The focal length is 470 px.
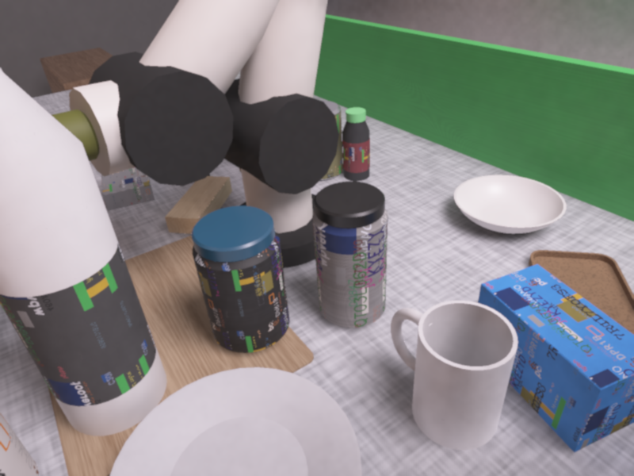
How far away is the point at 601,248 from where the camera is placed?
0.573 meters

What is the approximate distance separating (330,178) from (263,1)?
13.65 inches

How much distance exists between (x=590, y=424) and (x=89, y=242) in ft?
1.246

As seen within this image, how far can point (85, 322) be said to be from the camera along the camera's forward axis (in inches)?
13.31

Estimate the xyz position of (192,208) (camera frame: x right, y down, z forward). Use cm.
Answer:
(-17.4, -4.1, 66.0)

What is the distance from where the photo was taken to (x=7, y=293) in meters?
0.313

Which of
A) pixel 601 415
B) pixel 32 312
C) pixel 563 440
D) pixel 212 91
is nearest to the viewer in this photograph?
pixel 32 312

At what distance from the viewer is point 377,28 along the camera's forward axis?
34.47 inches

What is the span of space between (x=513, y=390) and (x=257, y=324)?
9.26 inches

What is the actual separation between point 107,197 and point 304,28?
41.4cm

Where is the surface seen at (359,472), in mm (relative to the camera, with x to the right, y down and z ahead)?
(31, 168, 341)

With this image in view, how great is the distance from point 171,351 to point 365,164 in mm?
418

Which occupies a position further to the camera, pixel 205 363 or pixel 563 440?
pixel 205 363

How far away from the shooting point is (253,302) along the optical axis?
0.426 meters

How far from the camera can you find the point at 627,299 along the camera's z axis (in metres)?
0.495

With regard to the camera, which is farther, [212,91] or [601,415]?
[212,91]

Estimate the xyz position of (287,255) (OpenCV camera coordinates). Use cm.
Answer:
(-3.5, 2.0, 56.5)

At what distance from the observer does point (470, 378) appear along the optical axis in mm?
325

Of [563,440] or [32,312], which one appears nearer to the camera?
[32,312]

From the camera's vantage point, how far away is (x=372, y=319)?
1.585 feet

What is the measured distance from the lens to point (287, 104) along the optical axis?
1.575 ft

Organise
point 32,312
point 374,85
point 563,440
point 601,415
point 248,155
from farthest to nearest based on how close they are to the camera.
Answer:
point 374,85, point 248,155, point 563,440, point 601,415, point 32,312

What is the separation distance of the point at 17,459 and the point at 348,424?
0.803 ft
